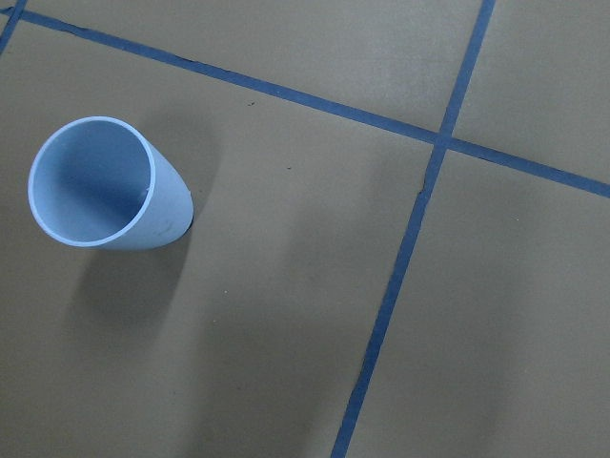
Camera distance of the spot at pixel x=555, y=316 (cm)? 32.4 centimeters.
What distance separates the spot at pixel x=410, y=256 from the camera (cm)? 34.0 centimeters.
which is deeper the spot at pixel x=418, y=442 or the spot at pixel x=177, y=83 The spot at pixel x=177, y=83.
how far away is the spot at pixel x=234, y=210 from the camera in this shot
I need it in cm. 35.7 centimeters.
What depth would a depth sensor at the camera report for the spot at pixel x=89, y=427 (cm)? 33.9 centimeters.
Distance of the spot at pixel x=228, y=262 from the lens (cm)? 35.1 centimeters.
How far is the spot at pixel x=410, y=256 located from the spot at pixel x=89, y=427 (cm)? 28.1 centimeters.
